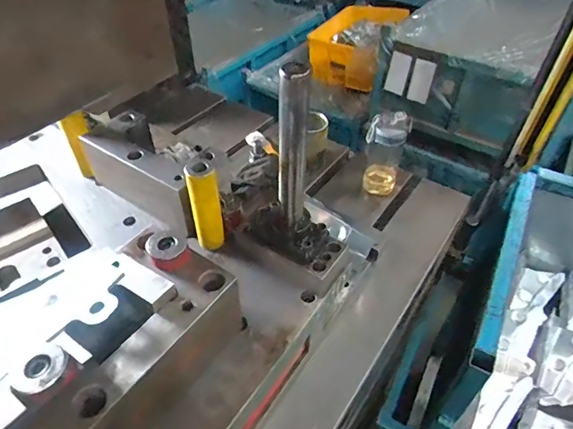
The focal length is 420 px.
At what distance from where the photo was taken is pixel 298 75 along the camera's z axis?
0.410m

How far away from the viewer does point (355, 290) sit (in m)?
0.725

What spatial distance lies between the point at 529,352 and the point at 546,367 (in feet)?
0.150

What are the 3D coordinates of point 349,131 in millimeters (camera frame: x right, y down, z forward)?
(313, -412, 2076)

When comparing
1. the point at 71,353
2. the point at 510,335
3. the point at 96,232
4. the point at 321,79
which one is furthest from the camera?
the point at 321,79

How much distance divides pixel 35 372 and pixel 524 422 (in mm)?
1005

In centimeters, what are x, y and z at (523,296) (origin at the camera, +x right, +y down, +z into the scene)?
(66.3, 23.0, 117.5)

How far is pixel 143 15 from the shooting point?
0.274 meters

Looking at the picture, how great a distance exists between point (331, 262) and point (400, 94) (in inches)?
53.33

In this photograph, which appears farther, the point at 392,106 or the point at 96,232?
the point at 392,106

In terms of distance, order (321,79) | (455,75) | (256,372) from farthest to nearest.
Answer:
(321,79) → (455,75) → (256,372)

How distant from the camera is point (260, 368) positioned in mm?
497

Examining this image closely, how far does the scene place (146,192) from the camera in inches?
25.32

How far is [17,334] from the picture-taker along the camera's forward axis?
0.401 m

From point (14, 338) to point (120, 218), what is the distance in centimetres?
30.9

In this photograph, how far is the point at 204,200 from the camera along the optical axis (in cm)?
56.8

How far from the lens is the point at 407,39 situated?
1708 millimetres

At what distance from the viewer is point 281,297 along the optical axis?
57.1 centimetres

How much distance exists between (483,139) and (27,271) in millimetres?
1626

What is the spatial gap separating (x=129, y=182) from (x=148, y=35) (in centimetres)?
40.8

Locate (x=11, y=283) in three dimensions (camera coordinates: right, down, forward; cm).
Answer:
(-42.3, 10.6, 64.7)

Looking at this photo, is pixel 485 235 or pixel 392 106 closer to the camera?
pixel 485 235
